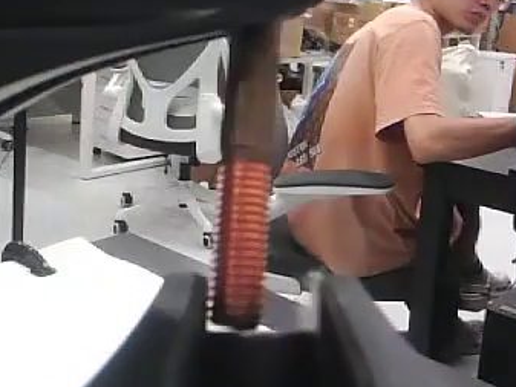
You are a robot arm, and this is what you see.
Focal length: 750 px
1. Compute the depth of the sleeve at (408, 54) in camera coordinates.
58.2 in
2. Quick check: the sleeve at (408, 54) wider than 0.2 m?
no
